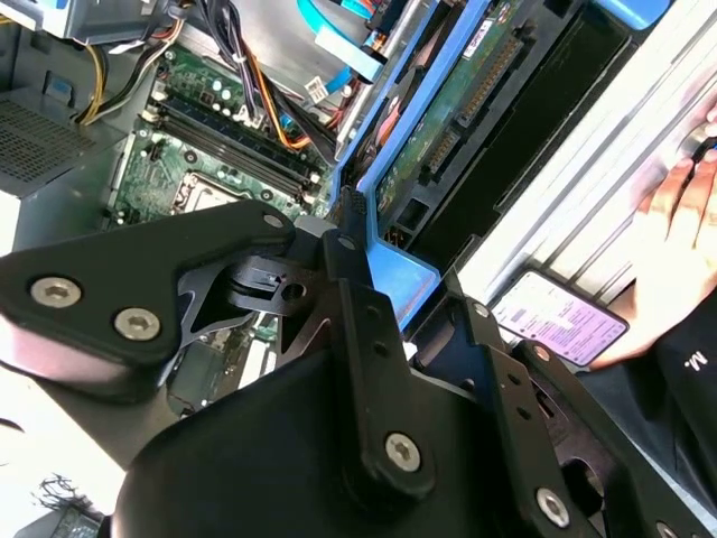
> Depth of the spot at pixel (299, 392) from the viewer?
2.9 inches.
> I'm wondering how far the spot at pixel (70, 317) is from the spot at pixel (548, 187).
17.5 inches.
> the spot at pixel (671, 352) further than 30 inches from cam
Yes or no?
No.
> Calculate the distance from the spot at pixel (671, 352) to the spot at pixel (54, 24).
26.0 inches.
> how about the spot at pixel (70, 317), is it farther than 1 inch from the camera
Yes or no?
Yes.
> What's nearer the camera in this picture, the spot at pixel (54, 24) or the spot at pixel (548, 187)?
The spot at pixel (54, 24).
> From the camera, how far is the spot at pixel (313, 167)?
15.8 inches.
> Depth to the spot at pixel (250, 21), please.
14.1 inches.
